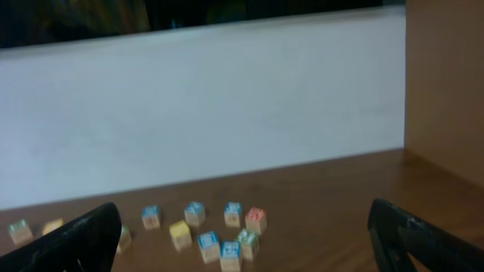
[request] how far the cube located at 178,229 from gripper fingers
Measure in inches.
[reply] 15.2 inches
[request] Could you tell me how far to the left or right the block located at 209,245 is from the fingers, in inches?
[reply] 2.0 inches left
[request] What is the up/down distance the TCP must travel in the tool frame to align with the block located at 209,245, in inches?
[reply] 10.0 inches down
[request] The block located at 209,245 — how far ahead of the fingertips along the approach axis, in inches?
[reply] 8.4 inches
